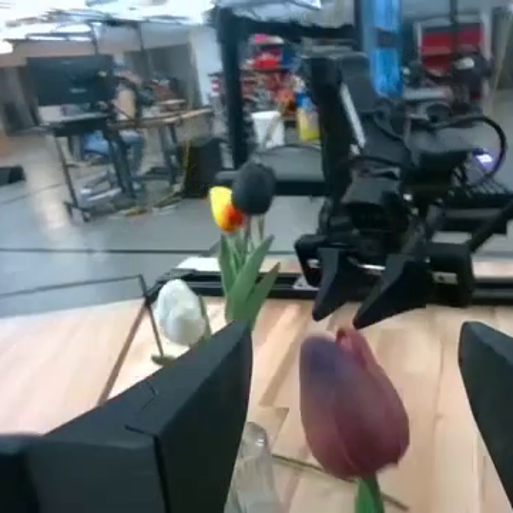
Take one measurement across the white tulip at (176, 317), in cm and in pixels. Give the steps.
Physical size ≈ 3.4 cm
Edges: (162, 332), (198, 297)
Size in the image = √((198 - 162)² + (332 - 297)²) = 50 px
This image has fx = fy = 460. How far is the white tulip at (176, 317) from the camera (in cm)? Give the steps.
Depth = focal length × physical size / size in the image = 460 × 3.4 / 50 = 31.3 cm
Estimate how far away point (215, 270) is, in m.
1.02
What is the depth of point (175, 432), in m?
0.06
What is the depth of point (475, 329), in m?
0.10
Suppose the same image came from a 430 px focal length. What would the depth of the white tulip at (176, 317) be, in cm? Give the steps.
Depth = focal length × physical size / size in the image = 430 × 3.4 / 50 = 29.2 cm
